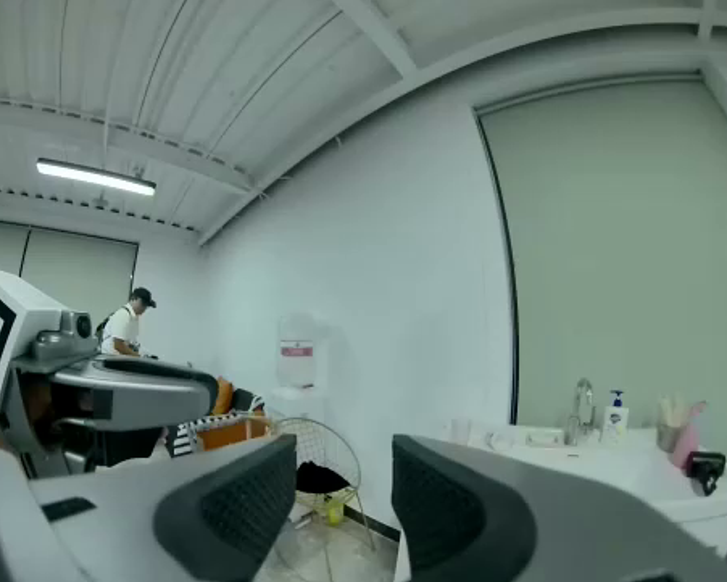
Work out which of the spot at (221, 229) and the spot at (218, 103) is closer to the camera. spot at (218, 103)
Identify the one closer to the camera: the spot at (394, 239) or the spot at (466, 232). spot at (466, 232)
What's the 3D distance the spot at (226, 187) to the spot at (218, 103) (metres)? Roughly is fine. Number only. 0.9
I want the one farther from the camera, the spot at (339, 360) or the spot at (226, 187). spot at (226, 187)
